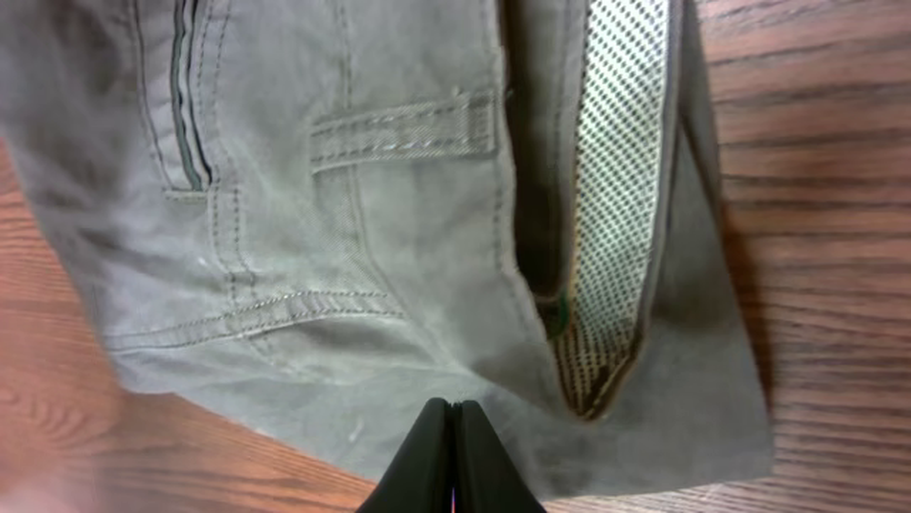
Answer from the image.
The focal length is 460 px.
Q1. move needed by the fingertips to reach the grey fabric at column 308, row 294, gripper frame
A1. 4.2cm left; 0.4cm up; 4.7cm forward

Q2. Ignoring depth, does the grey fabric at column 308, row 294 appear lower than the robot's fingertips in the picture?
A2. no

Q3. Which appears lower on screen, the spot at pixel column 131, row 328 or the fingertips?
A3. the fingertips

